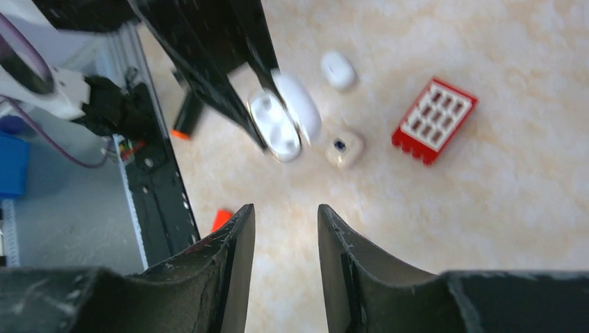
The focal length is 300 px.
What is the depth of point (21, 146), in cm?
71.9
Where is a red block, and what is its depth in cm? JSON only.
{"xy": [442, 107], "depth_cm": 38.3}
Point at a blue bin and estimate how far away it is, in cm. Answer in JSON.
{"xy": [15, 148], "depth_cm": 70.8}
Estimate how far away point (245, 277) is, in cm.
10.8
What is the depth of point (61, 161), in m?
0.684
